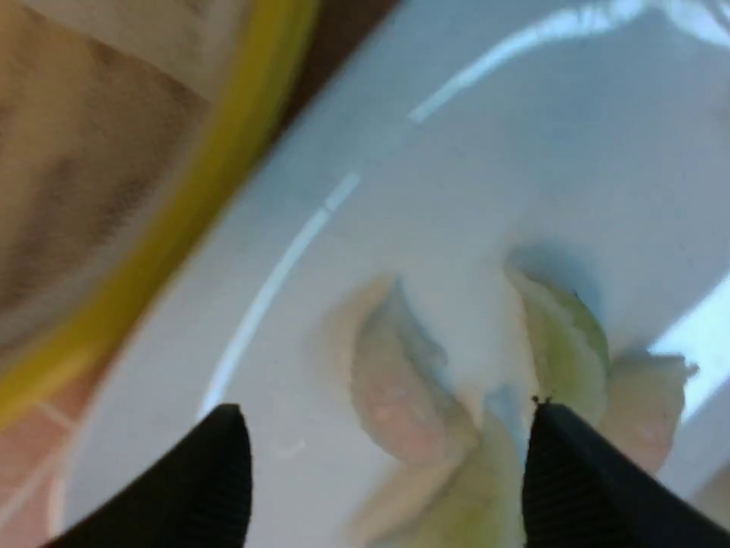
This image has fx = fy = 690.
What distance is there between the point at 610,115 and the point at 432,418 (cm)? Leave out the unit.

9.0

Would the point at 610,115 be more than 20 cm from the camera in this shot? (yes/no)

no

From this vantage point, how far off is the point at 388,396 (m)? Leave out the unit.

0.184

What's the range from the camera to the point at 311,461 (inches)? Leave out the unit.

7.3

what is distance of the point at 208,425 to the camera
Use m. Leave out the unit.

0.106

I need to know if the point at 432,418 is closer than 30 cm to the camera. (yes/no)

yes

